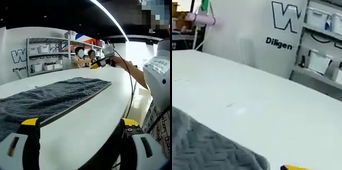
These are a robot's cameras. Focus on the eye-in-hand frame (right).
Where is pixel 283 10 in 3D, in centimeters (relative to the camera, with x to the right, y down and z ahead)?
(49.9, -122.9, 247.0)

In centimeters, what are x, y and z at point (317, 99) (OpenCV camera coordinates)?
(31.1, 7.1, 77.6)

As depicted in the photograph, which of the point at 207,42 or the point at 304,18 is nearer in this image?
the point at 304,18

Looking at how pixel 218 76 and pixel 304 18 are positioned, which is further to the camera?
pixel 304 18

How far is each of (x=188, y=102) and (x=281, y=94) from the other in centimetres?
41.2

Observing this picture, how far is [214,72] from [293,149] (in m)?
0.53

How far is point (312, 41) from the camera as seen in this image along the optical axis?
7.995 ft

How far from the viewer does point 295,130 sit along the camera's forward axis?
433mm

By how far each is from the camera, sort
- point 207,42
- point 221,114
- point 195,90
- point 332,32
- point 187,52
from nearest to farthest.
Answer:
point 221,114 < point 195,90 < point 187,52 < point 332,32 < point 207,42

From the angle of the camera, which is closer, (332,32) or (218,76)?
(218,76)

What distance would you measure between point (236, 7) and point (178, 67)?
2243 millimetres

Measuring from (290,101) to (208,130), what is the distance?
1.345 feet

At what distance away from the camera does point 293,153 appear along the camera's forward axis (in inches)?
13.22

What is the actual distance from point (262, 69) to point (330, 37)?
1315 mm

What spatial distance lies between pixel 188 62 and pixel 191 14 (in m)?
1.61

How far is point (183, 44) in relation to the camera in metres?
2.42

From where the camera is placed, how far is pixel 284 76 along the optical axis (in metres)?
2.67

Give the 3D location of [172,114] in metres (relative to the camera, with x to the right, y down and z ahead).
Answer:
(-0.190, 0.068, 0.324)

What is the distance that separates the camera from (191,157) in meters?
0.22

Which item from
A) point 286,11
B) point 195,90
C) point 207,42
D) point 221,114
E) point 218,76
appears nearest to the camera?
point 221,114

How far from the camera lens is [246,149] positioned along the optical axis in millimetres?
296

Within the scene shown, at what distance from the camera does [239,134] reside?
1.141ft

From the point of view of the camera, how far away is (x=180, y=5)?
3.55 m
